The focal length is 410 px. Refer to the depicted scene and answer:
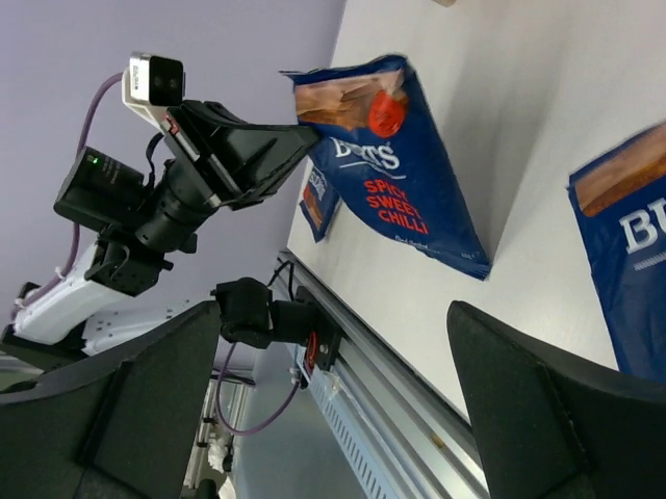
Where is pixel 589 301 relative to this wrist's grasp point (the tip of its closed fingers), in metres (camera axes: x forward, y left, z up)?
(0.091, -0.152, -0.009)

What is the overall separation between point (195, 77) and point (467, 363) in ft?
2.635

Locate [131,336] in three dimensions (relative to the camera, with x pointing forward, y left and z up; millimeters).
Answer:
(539, 274, -110)

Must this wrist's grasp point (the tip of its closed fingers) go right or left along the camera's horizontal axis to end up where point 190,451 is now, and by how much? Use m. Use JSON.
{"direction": "left", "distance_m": 0.040}

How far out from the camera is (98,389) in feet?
0.237

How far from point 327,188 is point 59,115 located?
1.640 feet

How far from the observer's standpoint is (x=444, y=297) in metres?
0.363

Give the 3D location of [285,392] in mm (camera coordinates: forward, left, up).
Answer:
(707, 90, -241)

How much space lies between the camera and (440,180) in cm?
28.3

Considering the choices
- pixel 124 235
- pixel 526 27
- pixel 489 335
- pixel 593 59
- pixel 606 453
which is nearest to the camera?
pixel 606 453

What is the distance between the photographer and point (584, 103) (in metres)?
0.267

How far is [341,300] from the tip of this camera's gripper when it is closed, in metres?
0.441

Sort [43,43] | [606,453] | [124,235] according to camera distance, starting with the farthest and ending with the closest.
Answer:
[43,43], [124,235], [606,453]

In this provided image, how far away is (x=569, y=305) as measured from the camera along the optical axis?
25.2 centimetres

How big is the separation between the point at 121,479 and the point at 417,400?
327 mm

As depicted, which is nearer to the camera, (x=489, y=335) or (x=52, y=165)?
(x=489, y=335)

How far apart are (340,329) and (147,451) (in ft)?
1.511

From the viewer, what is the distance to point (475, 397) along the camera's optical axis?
118mm

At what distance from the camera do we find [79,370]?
82mm

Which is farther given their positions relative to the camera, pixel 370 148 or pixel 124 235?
pixel 124 235

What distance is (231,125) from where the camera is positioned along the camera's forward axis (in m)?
0.338

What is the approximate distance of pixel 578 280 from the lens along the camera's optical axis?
0.819 feet

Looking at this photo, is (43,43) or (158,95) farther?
(43,43)

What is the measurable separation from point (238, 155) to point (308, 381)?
1.303ft

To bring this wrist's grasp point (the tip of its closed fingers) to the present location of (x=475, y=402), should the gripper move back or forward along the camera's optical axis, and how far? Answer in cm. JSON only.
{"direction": "back", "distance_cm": 3.1}

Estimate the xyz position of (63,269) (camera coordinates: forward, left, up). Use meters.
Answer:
(0.484, 0.328, -0.019)

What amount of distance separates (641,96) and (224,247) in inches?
29.87
